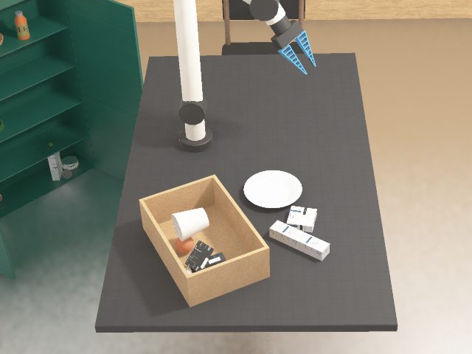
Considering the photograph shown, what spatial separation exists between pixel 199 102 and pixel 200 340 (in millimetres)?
1105

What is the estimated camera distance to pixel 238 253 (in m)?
2.589

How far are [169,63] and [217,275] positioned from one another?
1.309 m

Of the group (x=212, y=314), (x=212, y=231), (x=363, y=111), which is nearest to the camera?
(x=212, y=314)

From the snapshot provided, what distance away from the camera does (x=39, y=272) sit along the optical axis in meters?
3.819

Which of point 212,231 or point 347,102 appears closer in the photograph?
point 212,231

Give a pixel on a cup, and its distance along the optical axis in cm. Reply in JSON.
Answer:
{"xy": [189, 223], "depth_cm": 251.4}

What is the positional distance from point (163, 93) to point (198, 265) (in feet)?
3.312

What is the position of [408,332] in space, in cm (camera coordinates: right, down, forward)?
(71.3, 64.3, 347.2)

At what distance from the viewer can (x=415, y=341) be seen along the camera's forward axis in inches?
135.35

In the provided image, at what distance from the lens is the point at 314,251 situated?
8.368 ft

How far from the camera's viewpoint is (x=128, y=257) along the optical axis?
102.20 inches

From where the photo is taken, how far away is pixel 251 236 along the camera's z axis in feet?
8.258

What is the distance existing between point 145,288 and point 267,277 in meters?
0.362

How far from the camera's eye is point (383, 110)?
4696 millimetres

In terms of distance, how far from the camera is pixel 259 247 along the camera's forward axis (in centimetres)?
248.6

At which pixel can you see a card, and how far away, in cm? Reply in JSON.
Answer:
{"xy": [199, 256], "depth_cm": 249.9}

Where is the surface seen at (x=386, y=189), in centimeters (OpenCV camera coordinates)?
(74.7, 6.4, 417.2)

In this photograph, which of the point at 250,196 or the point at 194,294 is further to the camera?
the point at 250,196
